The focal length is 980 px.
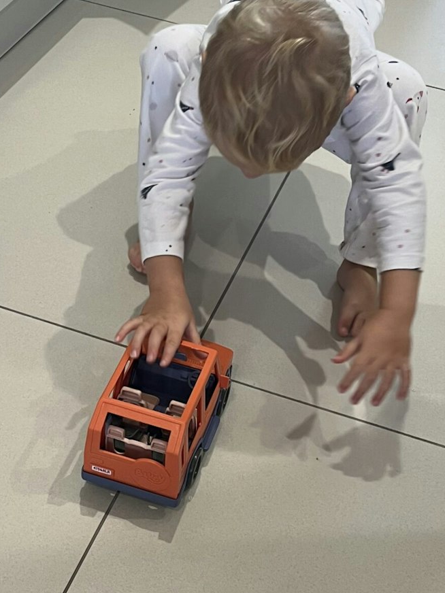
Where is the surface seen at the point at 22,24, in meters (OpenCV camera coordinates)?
(-0.34, -0.45, 1.66)

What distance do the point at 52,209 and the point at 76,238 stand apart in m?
0.07

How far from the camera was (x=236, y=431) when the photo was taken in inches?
42.3

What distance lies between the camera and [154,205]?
109cm

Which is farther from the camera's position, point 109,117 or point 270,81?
point 109,117

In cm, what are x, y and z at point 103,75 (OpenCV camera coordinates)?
(-19, -35, 160)

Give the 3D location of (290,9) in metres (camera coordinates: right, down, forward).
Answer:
(0.06, -0.26, 0.93)

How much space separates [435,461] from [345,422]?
0.35 feet

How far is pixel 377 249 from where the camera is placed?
1.16 metres

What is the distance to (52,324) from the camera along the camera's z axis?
3.83 ft

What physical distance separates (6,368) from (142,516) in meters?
0.25

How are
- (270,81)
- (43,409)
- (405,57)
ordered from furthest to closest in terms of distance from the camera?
(405,57), (43,409), (270,81)

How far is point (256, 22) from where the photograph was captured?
915mm

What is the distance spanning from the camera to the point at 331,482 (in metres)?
1.04

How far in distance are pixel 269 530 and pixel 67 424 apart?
250mm

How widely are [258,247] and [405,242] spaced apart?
1.01 ft

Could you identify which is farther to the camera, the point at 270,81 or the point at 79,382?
the point at 79,382

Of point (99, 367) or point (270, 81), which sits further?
point (99, 367)

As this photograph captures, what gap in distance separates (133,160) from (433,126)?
0.49 metres

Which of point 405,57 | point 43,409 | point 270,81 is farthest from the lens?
point 405,57

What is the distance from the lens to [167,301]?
106 cm

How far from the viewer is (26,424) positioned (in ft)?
3.44

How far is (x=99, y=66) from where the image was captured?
162 centimetres
